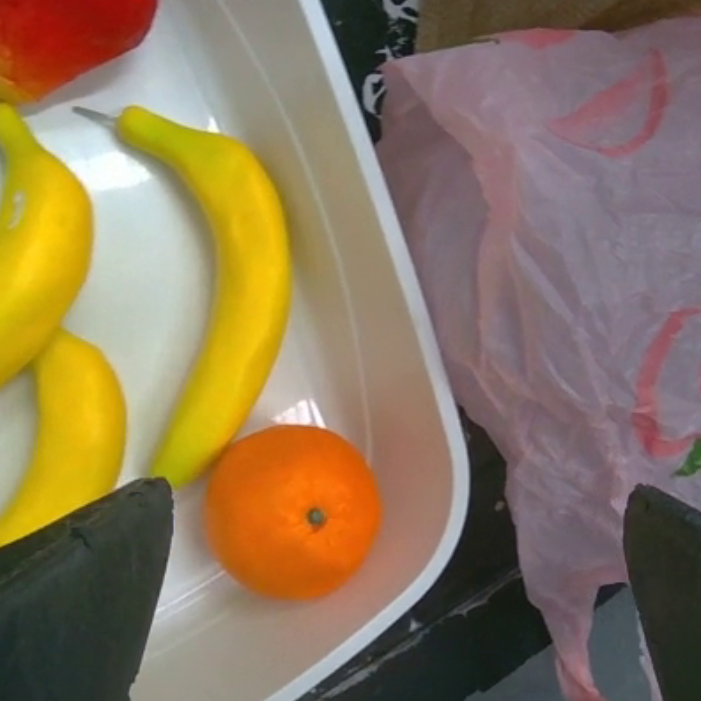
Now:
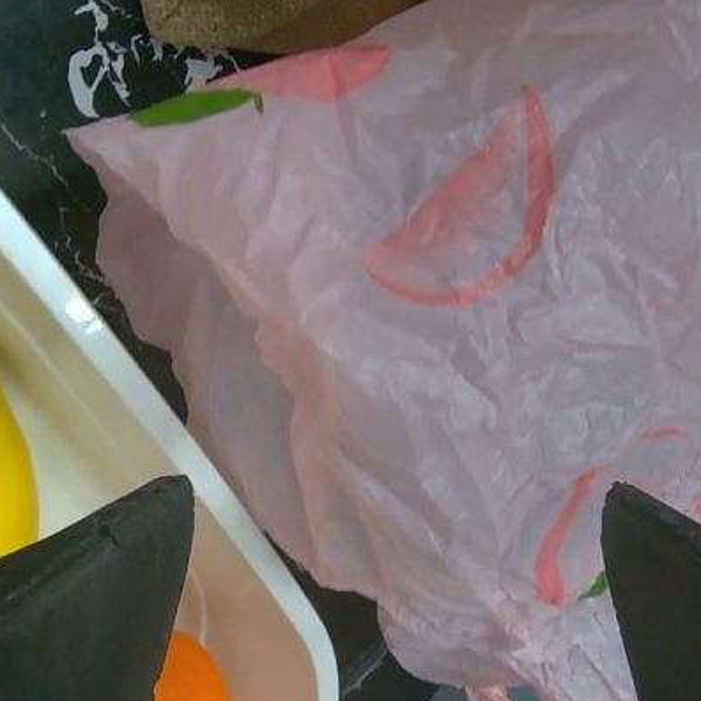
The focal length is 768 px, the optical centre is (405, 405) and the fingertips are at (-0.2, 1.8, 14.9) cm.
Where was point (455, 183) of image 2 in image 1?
[605, 96]
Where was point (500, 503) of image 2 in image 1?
[616, 304]
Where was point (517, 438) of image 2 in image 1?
[632, 258]
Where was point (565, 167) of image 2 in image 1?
[675, 96]
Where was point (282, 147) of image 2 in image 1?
[507, 60]
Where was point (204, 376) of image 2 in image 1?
[426, 227]
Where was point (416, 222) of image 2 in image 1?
[580, 112]
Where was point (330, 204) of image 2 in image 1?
[530, 92]
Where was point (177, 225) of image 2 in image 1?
[440, 100]
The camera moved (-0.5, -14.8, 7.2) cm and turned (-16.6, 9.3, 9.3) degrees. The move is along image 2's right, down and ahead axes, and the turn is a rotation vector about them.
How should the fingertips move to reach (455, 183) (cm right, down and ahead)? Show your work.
Match in image 1: (605, 96)
Lens distortion: small
Corrected for the turn = (605, 96) rotated by (16.6, -9.3, -9.3) degrees = (420, -217)
Disparity in y = -217 − 183 = -400 px
Pixels from centre = -217 − 405 = -622 px
Depth = (focal length × move down − pixels from centre × move ahead) / disparity = (768 × (-14.8) − (-622) × 7.2) / (-400) = (-11366.4 − (-4478.4)) / (-400) = -6888 / (-400) = 17.2 cm
Right of the camera = (x − centre x) × depth / focal length = (455 − 405) × 17.2 / 768 = 1.1 cm
Down from the camera = (y − centre y) × depth / focal length = (183 − 405) × 17.2 / 768 = -5.0 cm
From the fingertips = (right, down, depth) − fingertips = (1.1, -5.0, 17.2) − (-0.2, 1.8, 14.9) = (1.3, -6.8, 2.3) cm
Between the fingers? no
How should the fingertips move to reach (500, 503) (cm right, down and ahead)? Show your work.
Match in image 1: (616, 304)
Lens distortion: small
Corrected for the turn = (616, 304) rotated by (16.6, -9.3, -9.3) degrees = (460, 43)
Disparity in y = 43 − 503 = -460 px
Pixels from centre = 43 − 405 = -362 px
Depth = (focal length × move down − pixels from centre × move ahead) / disparity = (768 × (-14.8) − (-362) × 7.2) / (-460) = (-11366.4 − (-2606.4)) / (-460) = -8760 / (-460) = 19.0 cm
Right of the camera = (x − centre x) × depth / focal length = (500 − 405) × 19.0 / 768 = 2.4 cm
Down from the camera = (y − centre y) × depth / focal length = (503 − 405) × 19.0 / 768 = 2.4 cm
From the fingertips = (right, down, depth) − fingertips = (2.4, 2.4, 19.0) − (-0.2, 1.8, 14.9) = (2.6, 0.6, 4.1) cm
Between the fingers? no
